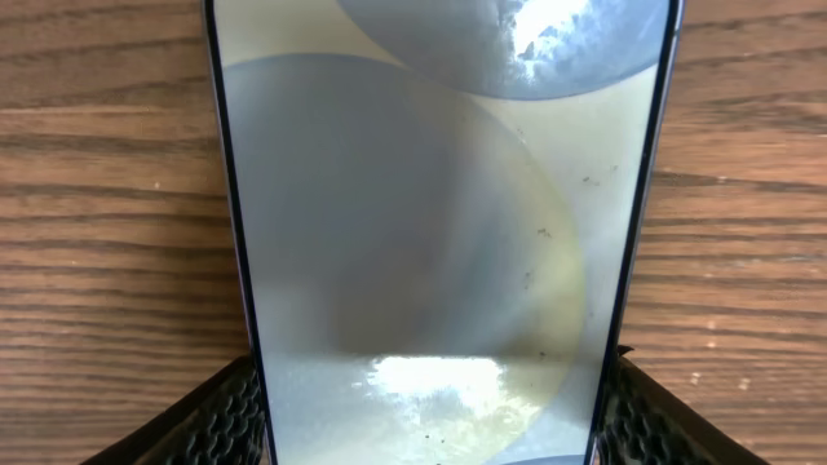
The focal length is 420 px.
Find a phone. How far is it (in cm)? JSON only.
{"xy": [441, 123], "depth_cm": 7.4}
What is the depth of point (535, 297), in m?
0.084
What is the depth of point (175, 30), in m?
0.075
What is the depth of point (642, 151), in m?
0.076
